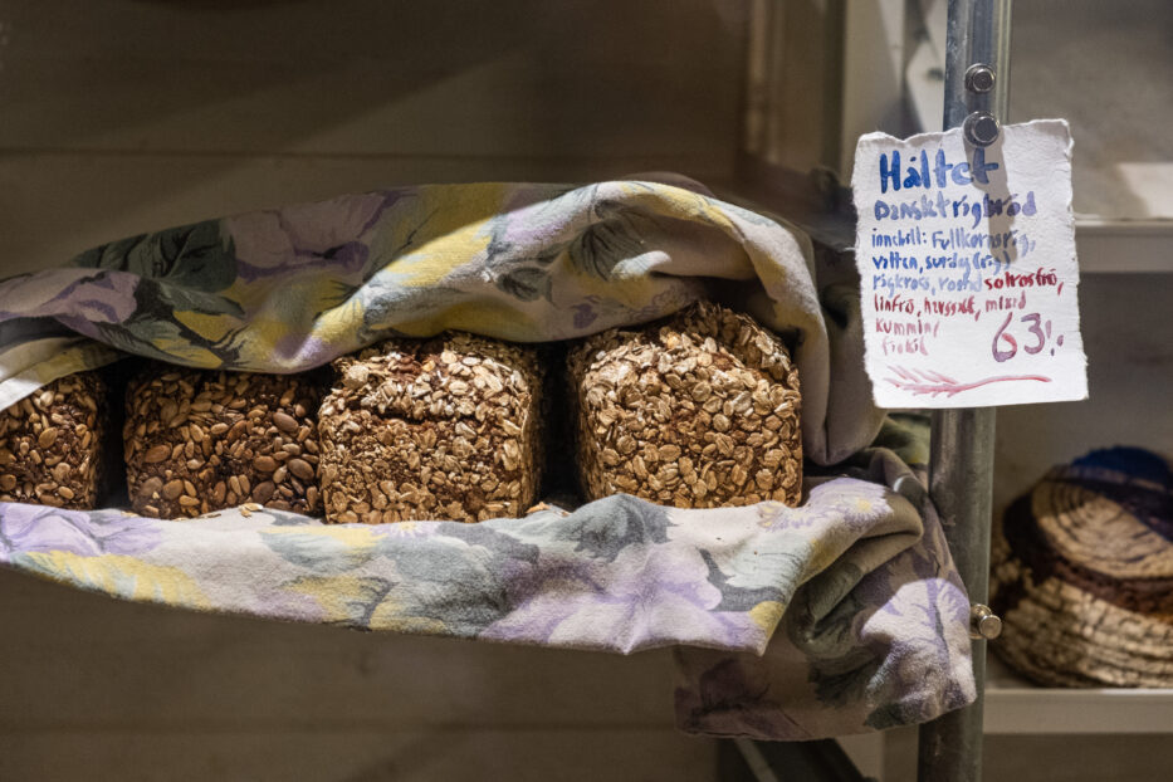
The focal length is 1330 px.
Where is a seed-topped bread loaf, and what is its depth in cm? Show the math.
Location: (431, 431)
Opposite edges: (323, 457), (539, 406)
Apparent size = sqrt((539 - 323)**2 + (457 - 406)**2) = 222 px
Actual size ~ 10.9 cm
Depth = focal length * actual size / apparent size = 1330 * 10.9 / 222 = 65.3 cm
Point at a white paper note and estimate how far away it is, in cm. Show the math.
Location: (969, 268)
Opposite edges: (957, 130), (980, 406)
Apparent size = sqrt((980 - 957)**2 + (406 - 130)**2) = 277 px
Actual size ~ 13.3 cm
Depth = focal length * actual size / apparent size = 1330 * 13.3 / 277 = 63.9 cm
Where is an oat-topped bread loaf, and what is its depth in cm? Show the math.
Location: (689, 413)
Opposite edges: (573, 395), (797, 425)
Apparent size = sqrt((797 - 573)**2 + (425 - 395)**2) = 226 px
Actual size ~ 11.2 cm
Depth = focal length * actual size / apparent size = 1330 * 11.2 / 226 = 65.9 cm
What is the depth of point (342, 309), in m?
0.667
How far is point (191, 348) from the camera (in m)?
0.665
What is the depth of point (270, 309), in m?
0.677
